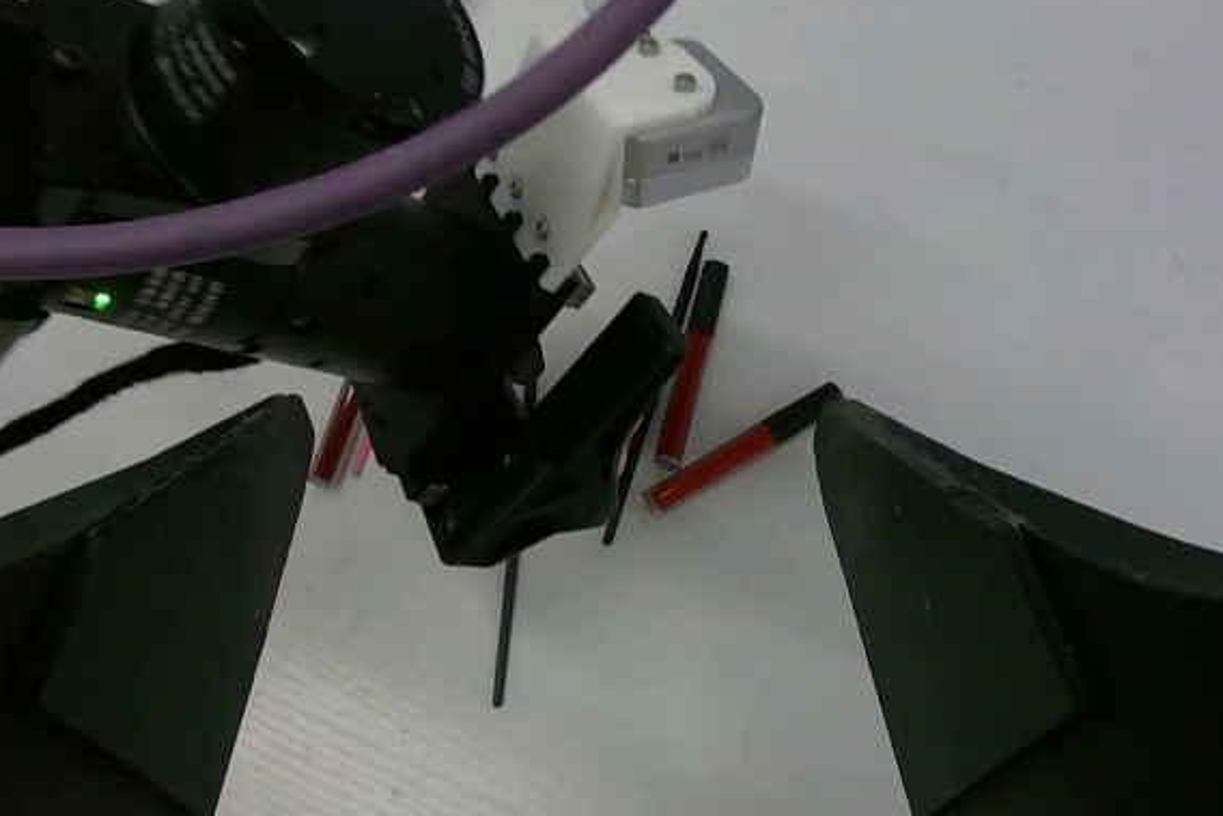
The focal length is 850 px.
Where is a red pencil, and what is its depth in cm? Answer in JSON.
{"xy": [791, 418], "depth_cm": 38.4}
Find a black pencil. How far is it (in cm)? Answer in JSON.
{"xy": [696, 261], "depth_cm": 42.4}
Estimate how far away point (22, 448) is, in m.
0.42
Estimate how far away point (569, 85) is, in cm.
12.6
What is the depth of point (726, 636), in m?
0.36
